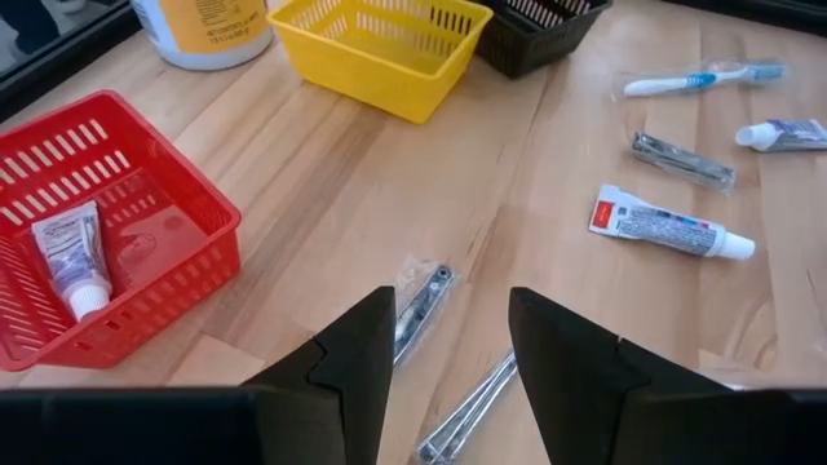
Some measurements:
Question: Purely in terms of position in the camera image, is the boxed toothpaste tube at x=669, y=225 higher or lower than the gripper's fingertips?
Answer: higher

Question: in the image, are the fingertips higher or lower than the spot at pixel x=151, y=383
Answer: higher

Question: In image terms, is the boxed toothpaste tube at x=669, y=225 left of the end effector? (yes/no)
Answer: no

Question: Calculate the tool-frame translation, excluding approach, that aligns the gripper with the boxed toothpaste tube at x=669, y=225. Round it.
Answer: right by 16 centimetres; down by 3 centimetres

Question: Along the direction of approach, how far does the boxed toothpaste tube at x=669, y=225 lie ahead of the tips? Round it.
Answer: 17 centimetres

